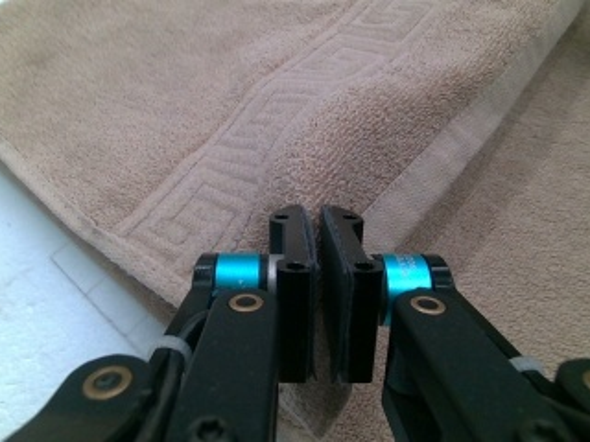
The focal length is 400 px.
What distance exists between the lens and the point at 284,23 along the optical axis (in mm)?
211

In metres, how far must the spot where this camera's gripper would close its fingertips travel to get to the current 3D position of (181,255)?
0.050

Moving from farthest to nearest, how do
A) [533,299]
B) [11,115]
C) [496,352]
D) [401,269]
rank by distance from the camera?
1. [11,115]
2. [533,299]
3. [401,269]
4. [496,352]

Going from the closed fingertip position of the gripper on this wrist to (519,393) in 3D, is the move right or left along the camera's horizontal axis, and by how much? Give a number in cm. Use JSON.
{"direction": "right", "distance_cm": 2.6}

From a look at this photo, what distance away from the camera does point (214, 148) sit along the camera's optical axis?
0.171m

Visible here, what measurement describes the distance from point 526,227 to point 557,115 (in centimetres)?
7.2

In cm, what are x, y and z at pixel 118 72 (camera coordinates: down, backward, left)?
(-7.6, -19.8, 9.0)

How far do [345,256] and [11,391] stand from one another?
0.127 m

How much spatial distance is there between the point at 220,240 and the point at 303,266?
0.215 ft

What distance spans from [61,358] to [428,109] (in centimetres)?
16.0

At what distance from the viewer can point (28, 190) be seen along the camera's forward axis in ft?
0.556

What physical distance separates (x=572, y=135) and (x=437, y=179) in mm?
95

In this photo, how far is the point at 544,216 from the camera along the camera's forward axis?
17.4 cm

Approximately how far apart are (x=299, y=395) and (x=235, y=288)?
31 mm

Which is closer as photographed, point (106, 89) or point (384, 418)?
point (384, 418)

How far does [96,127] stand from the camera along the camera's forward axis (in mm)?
180

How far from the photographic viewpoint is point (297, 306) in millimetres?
80

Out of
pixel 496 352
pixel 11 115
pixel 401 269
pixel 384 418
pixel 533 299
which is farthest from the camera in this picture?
pixel 11 115

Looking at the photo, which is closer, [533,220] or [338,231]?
[338,231]

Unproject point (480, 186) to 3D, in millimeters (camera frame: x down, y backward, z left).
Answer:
(-15, -180, -81)

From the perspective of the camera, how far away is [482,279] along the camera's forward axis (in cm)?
15.9

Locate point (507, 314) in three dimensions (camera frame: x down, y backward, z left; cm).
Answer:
(3.5, -15.2, -7.9)

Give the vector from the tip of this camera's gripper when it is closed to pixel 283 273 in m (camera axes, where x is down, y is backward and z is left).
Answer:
(0.003, 0.035, 0.006)

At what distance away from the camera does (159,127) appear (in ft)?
0.592

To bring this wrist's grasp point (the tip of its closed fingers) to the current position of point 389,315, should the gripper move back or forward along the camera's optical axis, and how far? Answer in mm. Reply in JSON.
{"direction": "back", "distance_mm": 32}

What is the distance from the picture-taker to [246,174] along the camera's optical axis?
0.520 ft
